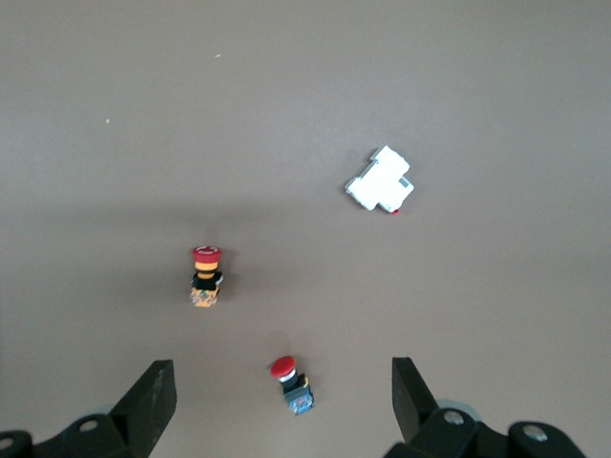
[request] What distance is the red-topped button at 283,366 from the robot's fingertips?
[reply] ~38.4 centimeters
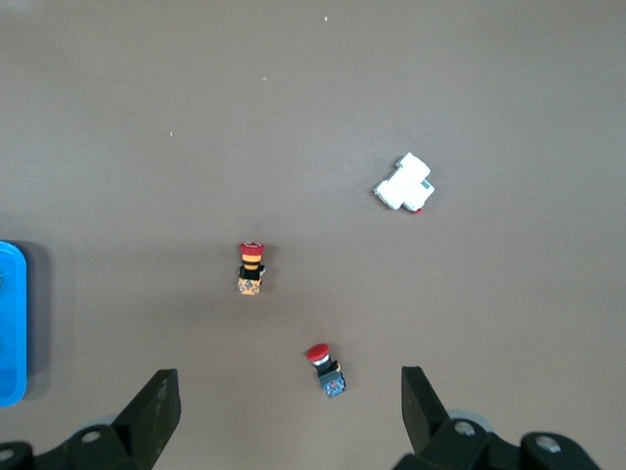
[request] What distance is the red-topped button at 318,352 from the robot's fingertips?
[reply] ~44.9 centimeters
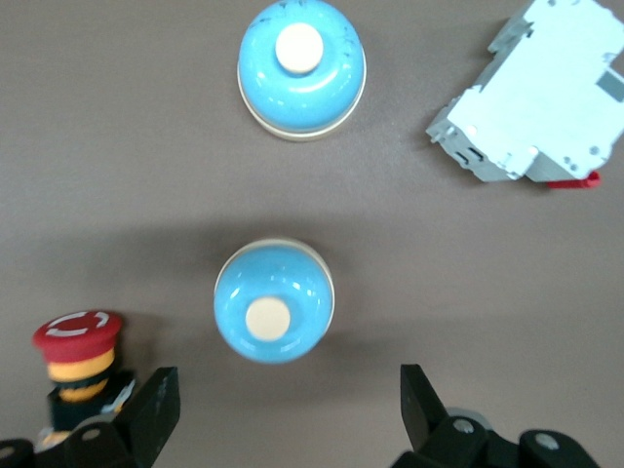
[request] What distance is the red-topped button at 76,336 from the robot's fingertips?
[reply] ~10.6 centimeters
